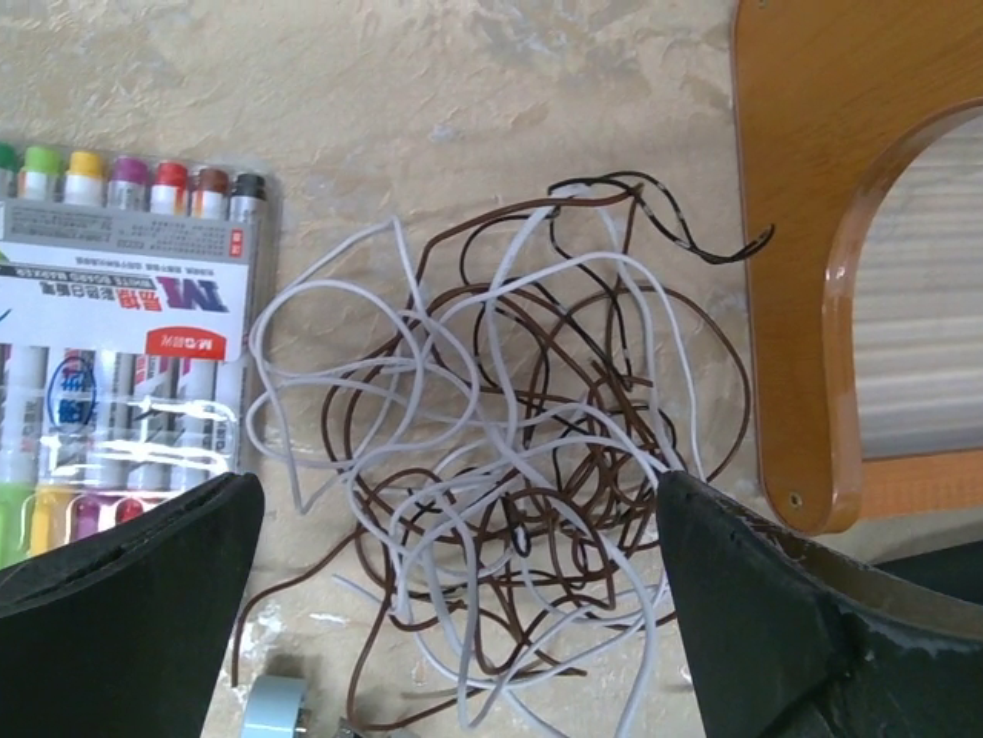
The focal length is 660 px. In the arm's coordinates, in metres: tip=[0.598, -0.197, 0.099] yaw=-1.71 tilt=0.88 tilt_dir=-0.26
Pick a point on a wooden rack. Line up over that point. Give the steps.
Wooden rack: at (813, 231)
Going straight down, the gripper lands at: (432, 459)
Error right in the picture ≈ 0.113 m
Error up in the picture ≈ 0.071 m
Picture right, in the arm's axes = (cos(yaw), sin(yaw)) = (cos(-1.71), sin(-1.71)) = (-0.139, -0.990)
Picture up, in the arm's axes = (-sin(yaw), cos(yaw)) = (0.990, -0.139)
Move = error right × picture right + error up × picture up = 0.113 × (-0.139, -0.990) + 0.071 × (0.990, -0.139) = (0.055, -0.122) m
Target = tip + move = (0.598, -0.197) + (0.055, -0.122) = (0.653, -0.319) m
Length of the move = √(0.055² + (-0.122)²) = 0.134 m
Lined up to begin with (within 0.02 m)? 0.134 ≥ 0.02, so no
